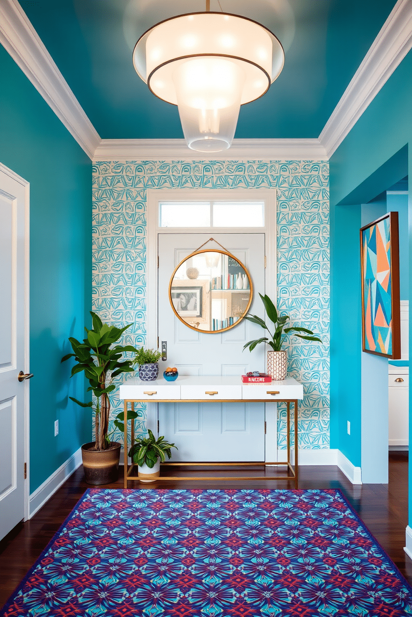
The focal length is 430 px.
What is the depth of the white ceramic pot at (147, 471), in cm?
344.7
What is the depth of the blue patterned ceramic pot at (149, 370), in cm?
345.1
